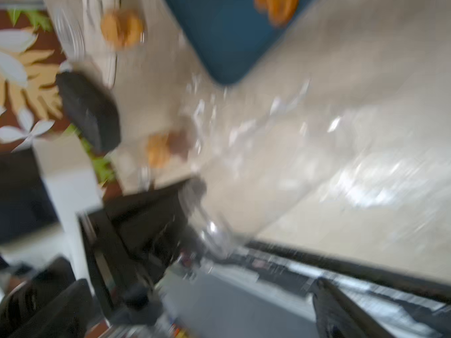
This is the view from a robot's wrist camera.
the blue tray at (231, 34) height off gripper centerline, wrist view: up by 10 centimetres
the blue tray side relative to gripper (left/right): right
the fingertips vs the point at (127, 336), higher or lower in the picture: higher
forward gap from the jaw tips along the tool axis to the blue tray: 24 centimetres
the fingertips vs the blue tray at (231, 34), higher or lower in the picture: lower
